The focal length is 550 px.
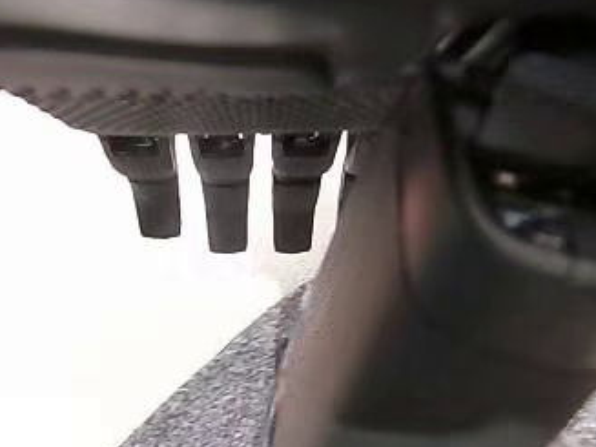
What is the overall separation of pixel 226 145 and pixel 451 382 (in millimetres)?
94

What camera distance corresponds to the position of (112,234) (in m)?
0.52

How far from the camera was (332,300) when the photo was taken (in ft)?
0.26

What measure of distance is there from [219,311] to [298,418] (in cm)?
42.4

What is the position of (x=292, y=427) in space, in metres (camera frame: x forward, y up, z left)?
(0.092, -0.035, 0.001)

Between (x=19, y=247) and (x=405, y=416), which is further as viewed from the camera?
(x=19, y=247)

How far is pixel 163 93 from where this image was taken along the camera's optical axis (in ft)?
0.23

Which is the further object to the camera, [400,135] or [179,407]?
[179,407]

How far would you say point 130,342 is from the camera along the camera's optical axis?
496 mm

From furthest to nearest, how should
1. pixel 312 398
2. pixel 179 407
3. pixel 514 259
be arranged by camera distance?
pixel 179 407 > pixel 312 398 > pixel 514 259

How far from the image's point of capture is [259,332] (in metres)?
0.50

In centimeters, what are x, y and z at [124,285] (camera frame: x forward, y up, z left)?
(50.8, -5.9, 16.4)

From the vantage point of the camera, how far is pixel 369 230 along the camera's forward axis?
0.07 m

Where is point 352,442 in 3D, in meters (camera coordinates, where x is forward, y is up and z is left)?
(0.082, -0.033, -0.008)

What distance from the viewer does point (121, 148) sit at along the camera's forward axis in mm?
133

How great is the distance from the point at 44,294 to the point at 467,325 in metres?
0.52

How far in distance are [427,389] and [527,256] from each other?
2.3 centimetres

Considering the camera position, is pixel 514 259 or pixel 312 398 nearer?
pixel 514 259

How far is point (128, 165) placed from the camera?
142mm

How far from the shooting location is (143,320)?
1.643 feet

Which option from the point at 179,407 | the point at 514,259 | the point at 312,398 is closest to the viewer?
the point at 514,259

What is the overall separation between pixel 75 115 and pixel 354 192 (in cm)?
4.4

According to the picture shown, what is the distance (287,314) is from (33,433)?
0.850 feet
